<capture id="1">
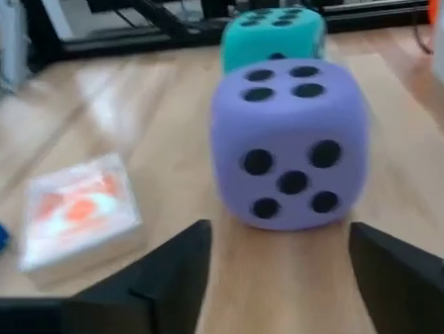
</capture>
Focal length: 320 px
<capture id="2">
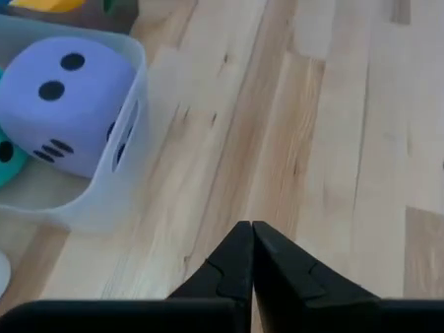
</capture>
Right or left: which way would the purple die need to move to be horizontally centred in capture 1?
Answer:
left
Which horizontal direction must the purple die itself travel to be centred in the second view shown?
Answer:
right
